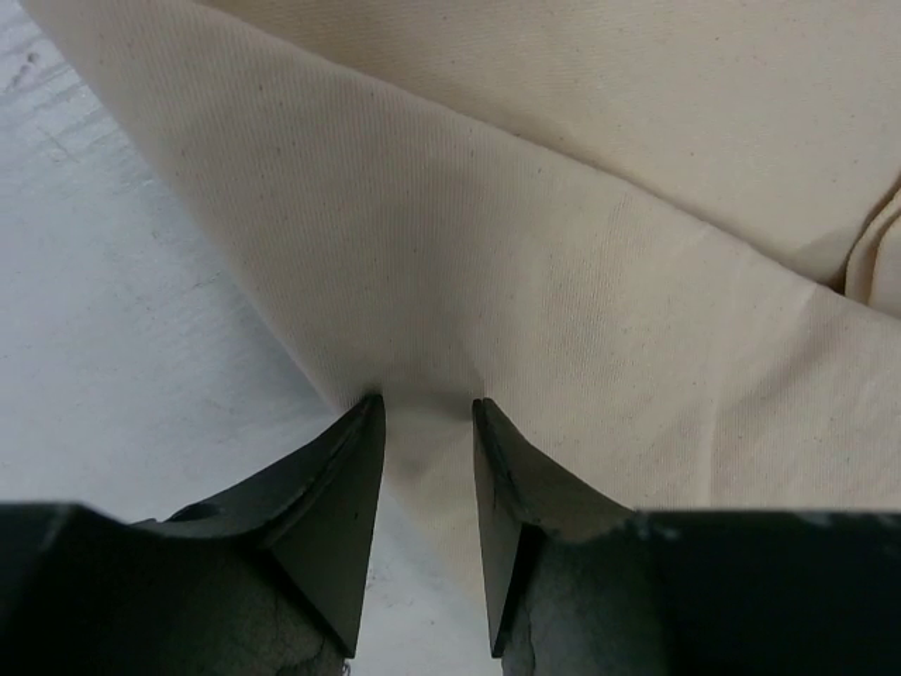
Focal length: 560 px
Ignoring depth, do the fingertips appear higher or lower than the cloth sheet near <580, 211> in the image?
lower

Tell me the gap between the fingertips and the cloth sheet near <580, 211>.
6.3 centimeters

